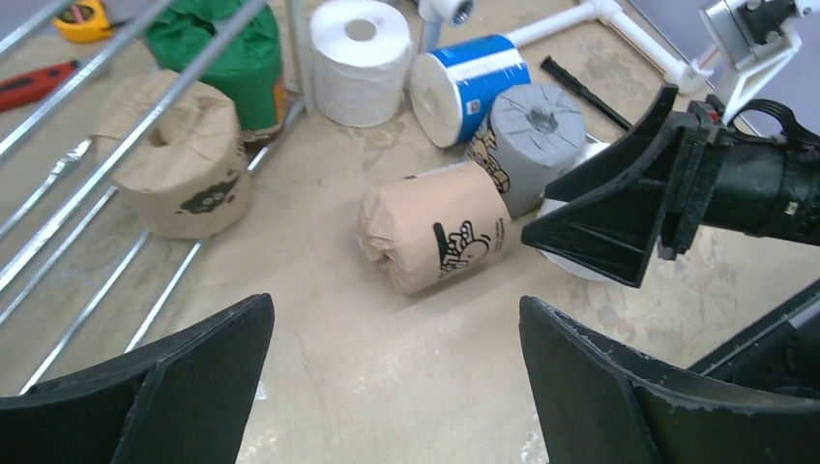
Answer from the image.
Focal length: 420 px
Q1. To approach the green roll located at (x=246, y=72) from the side facing the tan-wrapped roll located at (x=434, y=217), do I come in from the right or left, in the camera view?
A1. right

Q2. To turn away from the green roll located at (x=246, y=72), should the wrist camera pan left or right?
A2. right

Q3. Cropping slivers off the image's upper edge, which object is lost sooner, the tan-wrapped roll located at (x=434, y=217) or the green roll located at (x=246, y=72)?
A3. the green roll

